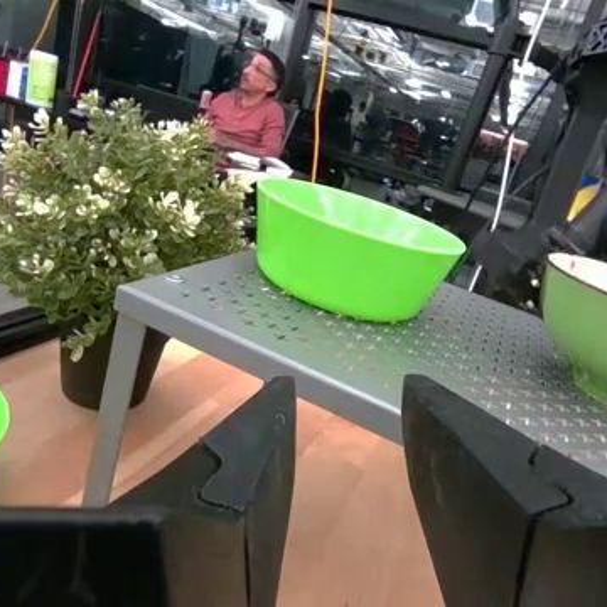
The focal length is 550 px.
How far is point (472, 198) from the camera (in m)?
1.224
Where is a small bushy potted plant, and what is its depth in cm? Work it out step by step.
Pixel: (113, 209)
Opposite edges: (24, 297), (184, 123)
Span in pixels = √((184 − 24)² + (297 − 123)²) = 236 px
Real span ≈ 14.7 cm
Depth = focal length × real span / span in pixels = 550 × 14.7 / 236 = 34.3 cm
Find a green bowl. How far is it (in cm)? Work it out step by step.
Pixel: (349, 253)
Opposite edges: (256, 223), (438, 284)
Span in pixels = √((438 − 256)² + (284 − 223)²) = 192 px
Real span ≈ 10.1 cm
Depth = focal length × real span / span in pixels = 550 × 10.1 / 192 = 28.9 cm
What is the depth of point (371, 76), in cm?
285.2
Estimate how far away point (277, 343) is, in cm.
22.6
